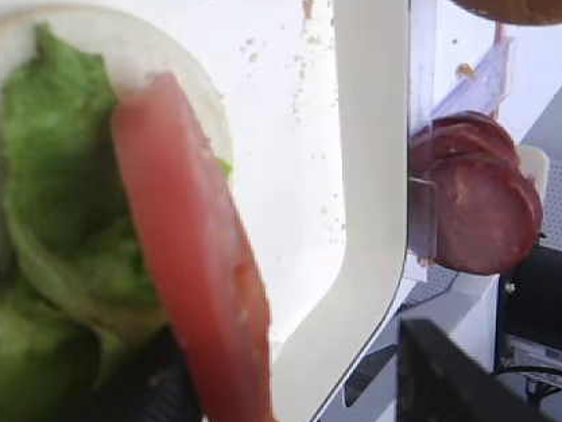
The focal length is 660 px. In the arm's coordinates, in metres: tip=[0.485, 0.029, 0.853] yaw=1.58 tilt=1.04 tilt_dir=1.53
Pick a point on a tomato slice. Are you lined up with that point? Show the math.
Tomato slice: pixel (197, 252)
Going straight down, the gripper lands at: (155, 315)
Error right in the picture ≈ -0.015 m (as if seen from straight overhead; perspective puts the point's pixel right of the landing spot)
Error up in the picture ≈ 0.027 m
Picture right, in the arm's axes = (cos(yaw), sin(yaw)) = (cos(1.58), sin(1.58)) = (-0.009, 1.000)
Picture up, in the arm's axes = (-sin(yaw), cos(yaw)) = (-1.000, -0.009)
Move = error right × picture right + error up × picture up = -0.015 × (-0.009, 1.000) + 0.027 × (-1.000, -0.009) = (-0.027, -0.015) m
New position = tip + move = (0.485, 0.029) + (-0.027, -0.015) = (0.458, 0.014) m
Distance to move = √((-0.027)² + (-0.015)²) = 0.031 m
Lined up (within 0.02 m)? 0.031 ≥ 0.02, so no
